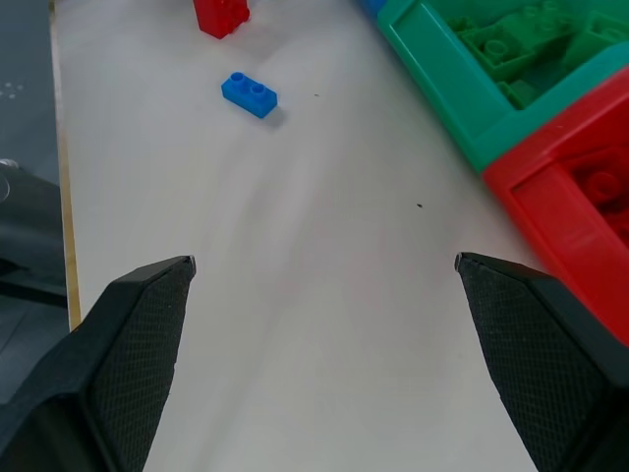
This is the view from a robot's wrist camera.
the blue block at pixel column 251, row 93 z-depth = 23 cm.
sensor-to-point column 335, row 276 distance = 20 cm.
lens-to-point column 66, row 223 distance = 19 cm.
direct distance point column 580, row 20–point column 517, row 88 = 8 cm.
